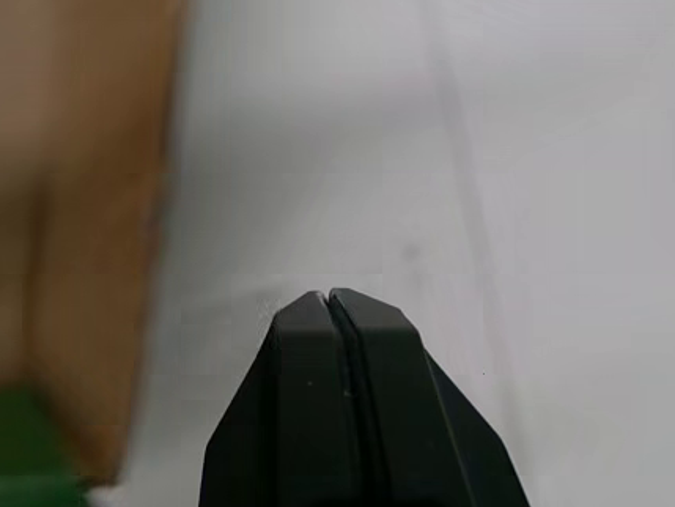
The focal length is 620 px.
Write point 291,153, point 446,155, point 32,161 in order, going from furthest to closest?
1. point 446,155
2. point 291,153
3. point 32,161

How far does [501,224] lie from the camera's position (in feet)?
0.634

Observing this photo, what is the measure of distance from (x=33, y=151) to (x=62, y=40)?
2.3 cm

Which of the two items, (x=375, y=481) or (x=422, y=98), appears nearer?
(x=375, y=481)

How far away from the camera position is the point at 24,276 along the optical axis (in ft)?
0.346

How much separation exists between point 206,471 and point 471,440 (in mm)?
28

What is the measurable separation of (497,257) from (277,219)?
0.262ft

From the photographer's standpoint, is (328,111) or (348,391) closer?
(348,391)

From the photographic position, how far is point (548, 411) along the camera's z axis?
204mm

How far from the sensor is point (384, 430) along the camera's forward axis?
0.063 m

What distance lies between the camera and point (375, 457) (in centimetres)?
6.2

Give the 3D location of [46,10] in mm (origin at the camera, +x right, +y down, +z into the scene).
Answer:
(-55, -46, 112)

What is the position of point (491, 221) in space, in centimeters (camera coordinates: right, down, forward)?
(4.6, -1.0, 19.1)

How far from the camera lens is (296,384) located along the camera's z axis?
6.7 cm

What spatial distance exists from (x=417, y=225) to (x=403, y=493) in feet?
0.393

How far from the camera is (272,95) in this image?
0.144 metres

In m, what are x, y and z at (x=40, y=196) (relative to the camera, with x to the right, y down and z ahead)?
(-0.054, -0.010, 0.108)

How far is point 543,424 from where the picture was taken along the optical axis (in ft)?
0.666

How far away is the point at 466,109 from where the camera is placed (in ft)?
0.608

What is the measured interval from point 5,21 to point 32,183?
0.031 m

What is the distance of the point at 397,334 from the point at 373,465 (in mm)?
18

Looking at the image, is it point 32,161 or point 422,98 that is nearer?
point 32,161

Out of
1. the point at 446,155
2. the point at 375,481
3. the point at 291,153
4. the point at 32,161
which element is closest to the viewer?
the point at 375,481
